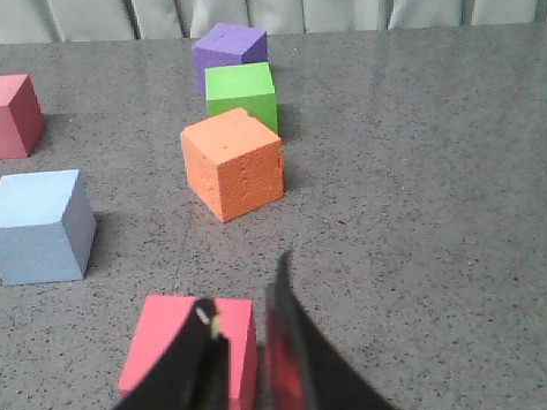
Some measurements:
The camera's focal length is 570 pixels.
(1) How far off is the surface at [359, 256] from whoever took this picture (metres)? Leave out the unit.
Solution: 0.427
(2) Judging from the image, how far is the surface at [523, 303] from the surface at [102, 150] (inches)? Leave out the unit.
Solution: 15.2
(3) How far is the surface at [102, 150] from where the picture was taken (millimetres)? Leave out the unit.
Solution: 548
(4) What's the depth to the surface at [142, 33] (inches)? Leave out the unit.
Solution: 29.0
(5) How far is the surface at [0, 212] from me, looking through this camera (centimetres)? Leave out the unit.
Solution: 39.1
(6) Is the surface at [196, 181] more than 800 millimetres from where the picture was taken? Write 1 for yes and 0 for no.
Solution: 0
